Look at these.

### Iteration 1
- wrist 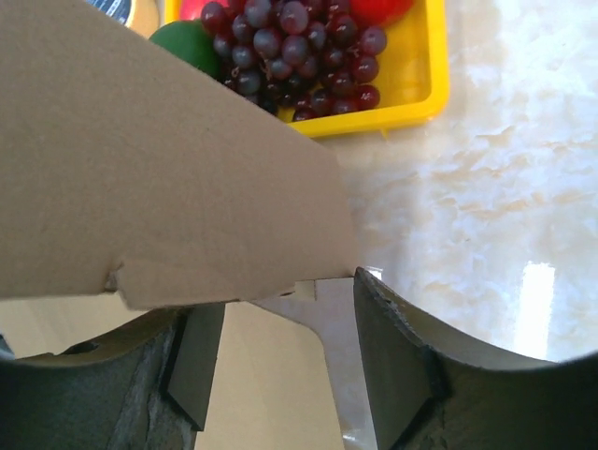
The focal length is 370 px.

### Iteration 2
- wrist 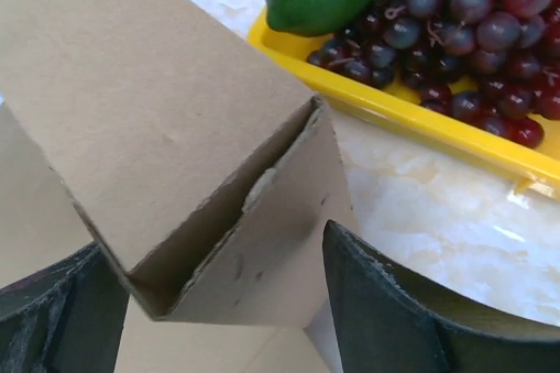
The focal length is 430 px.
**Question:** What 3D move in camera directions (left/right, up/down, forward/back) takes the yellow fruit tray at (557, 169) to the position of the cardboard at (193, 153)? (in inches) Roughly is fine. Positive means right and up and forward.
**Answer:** [-7, 0, -5]

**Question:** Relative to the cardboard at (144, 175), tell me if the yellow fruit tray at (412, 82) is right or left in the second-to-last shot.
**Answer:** right

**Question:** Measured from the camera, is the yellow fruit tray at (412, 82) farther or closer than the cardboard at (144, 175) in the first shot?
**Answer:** farther

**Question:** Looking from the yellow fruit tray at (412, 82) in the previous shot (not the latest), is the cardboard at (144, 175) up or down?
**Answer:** down

